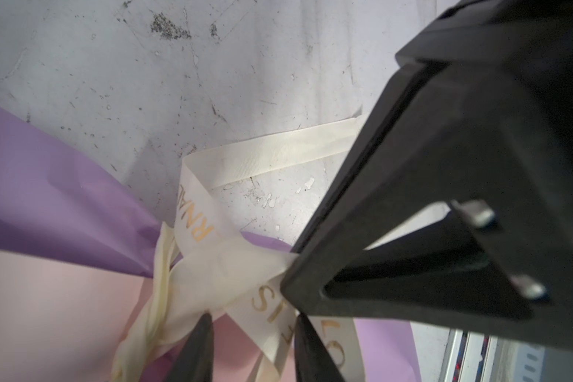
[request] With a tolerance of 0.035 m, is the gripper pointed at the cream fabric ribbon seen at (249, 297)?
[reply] Yes
